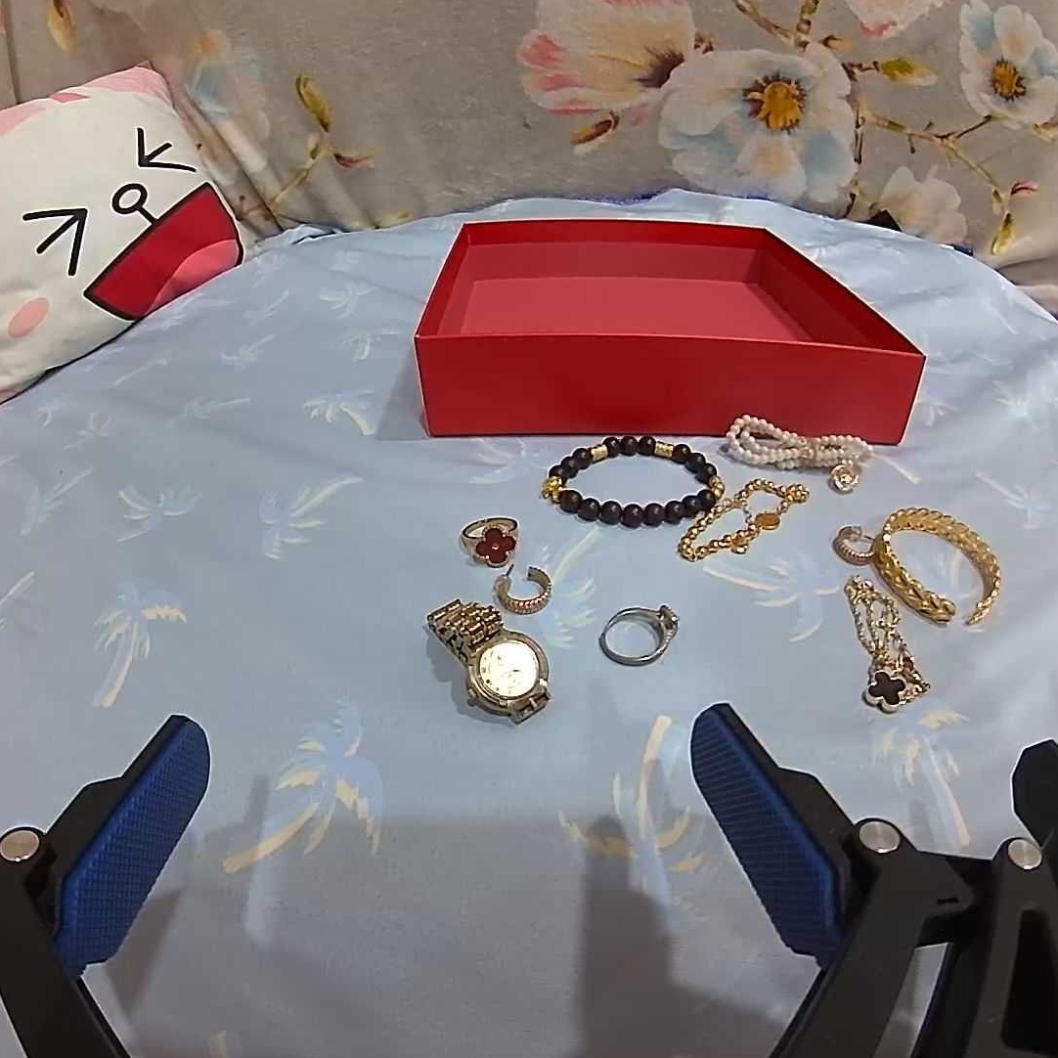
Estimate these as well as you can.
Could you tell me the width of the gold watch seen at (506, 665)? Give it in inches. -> It's about 0.8 inches across.
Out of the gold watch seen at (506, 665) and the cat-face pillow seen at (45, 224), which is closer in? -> That would be the gold watch.
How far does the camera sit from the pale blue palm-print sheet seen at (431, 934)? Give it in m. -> Roughly 0.117 meters.
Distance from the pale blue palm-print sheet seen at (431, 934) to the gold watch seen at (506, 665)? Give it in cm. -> Looks like 7.5 centimeters.
